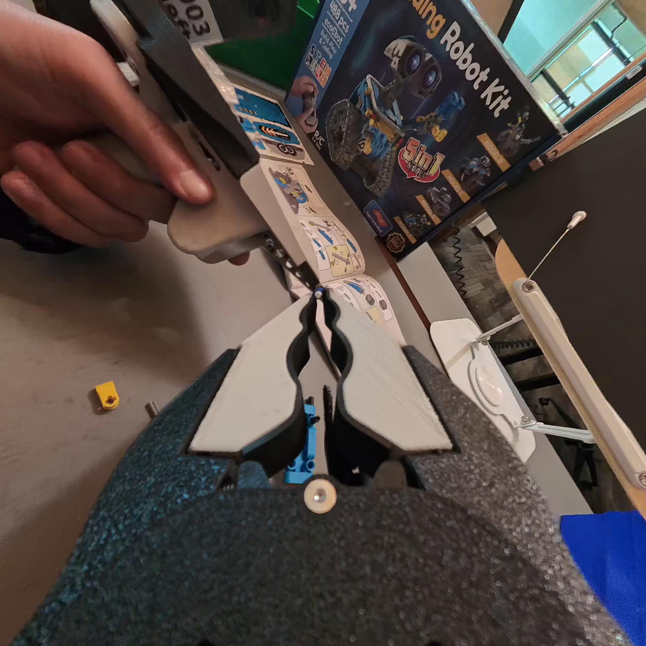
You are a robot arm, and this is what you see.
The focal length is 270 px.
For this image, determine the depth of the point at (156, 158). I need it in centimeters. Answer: 11.9 cm from the camera.
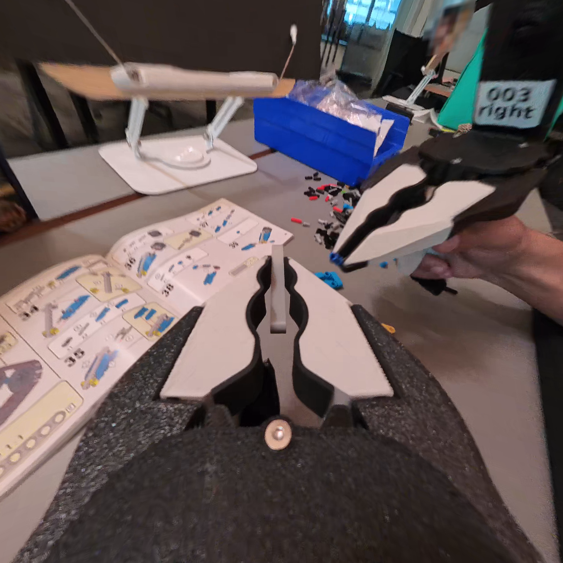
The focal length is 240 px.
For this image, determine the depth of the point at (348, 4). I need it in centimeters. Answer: 464.9 cm from the camera.
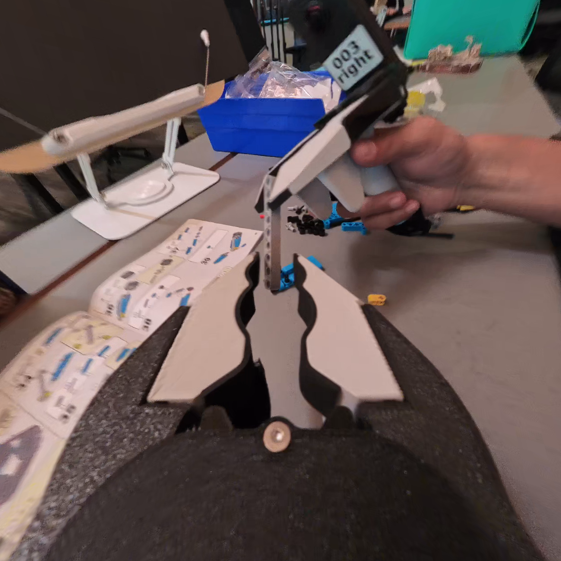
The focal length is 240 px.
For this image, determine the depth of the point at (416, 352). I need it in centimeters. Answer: 7.5 cm from the camera.
